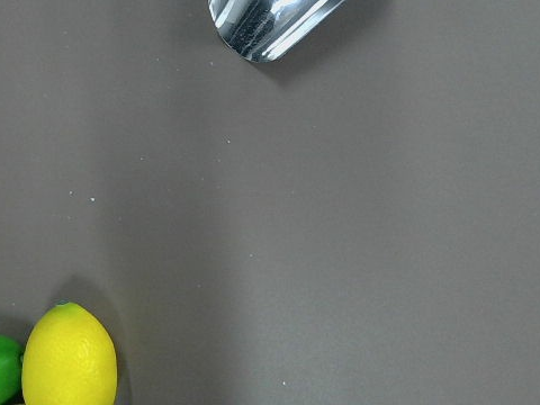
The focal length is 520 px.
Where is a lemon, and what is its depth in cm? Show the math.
Pixel: (70, 354)
Opposite edges: (25, 353), (115, 353)
Apparent size = 115 - 25 = 90 px
Actual size ≈ 6.2 cm
Depth = focal length × actual size / apparent size = 520 × 6.2 / 90 = 35.8 cm
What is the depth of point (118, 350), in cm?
40.7
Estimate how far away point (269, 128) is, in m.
0.400
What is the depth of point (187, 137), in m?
0.410
